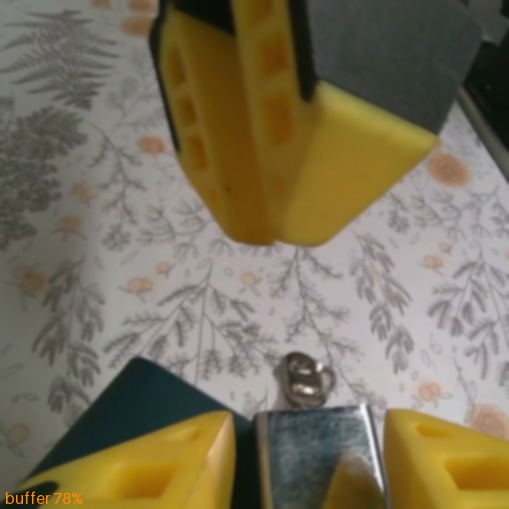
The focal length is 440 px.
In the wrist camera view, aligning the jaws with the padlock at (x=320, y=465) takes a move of 2 millimetres to the right and 7 millimetres down.
